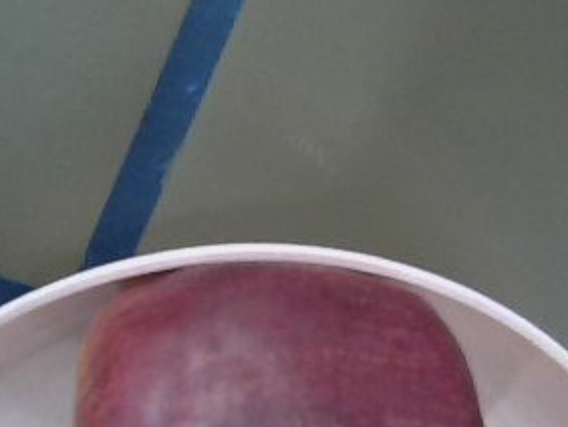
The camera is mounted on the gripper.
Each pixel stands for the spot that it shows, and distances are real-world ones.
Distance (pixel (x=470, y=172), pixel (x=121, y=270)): 81 millimetres
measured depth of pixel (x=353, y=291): 156 millimetres
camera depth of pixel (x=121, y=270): 168 millimetres
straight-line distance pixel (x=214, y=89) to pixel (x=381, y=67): 35 millimetres
